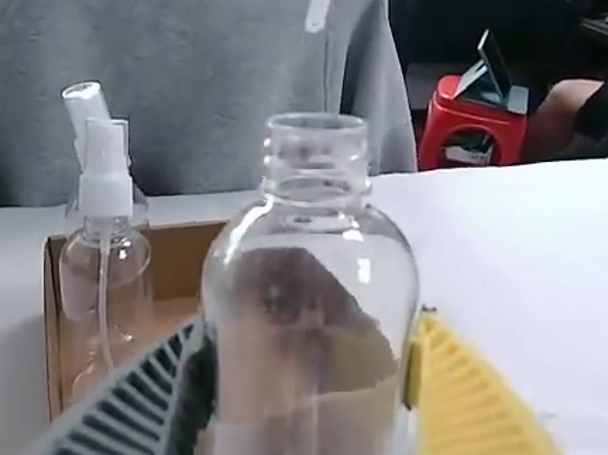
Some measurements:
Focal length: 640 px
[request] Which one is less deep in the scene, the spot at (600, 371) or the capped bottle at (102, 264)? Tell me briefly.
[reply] The capped bottle at (102, 264).
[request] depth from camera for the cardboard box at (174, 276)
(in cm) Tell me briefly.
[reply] The camera is 39.7 centimeters from the cardboard box at (174, 276).
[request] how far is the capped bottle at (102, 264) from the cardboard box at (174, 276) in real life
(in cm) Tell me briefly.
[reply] That's roughly 11.6 centimeters.
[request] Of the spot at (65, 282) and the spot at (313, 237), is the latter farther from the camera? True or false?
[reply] False
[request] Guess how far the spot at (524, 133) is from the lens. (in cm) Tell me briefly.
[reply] 157.7 centimeters.
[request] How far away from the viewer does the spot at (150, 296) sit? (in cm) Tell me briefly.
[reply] The camera is 31.7 centimeters from the spot at (150, 296).
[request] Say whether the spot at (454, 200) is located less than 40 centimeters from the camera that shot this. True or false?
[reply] False
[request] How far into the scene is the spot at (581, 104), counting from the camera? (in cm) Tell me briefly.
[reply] About 147.3 centimeters from the camera.
